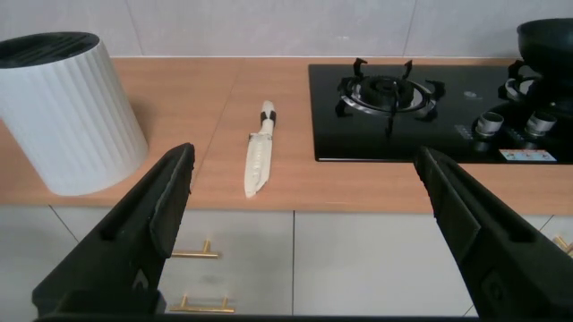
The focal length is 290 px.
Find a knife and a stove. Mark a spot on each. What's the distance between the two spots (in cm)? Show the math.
Knife: pixel (257, 168), depth ≈ 43.3 cm
Stove: pixel (486, 113), depth ≈ 56.4 cm
Difference across the image ≈ 44.8 cm
Depth difference = 56.4 - 43.3 = 13.1 cm
Straight-line distance = √(difference across the image² + depth difference²) = √(44.8² + 13.1²) = 46.7 cm
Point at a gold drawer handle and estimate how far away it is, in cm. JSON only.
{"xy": [206, 254], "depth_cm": 54.1}
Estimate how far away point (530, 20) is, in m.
0.79
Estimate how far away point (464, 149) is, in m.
0.48
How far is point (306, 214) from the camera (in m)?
0.46
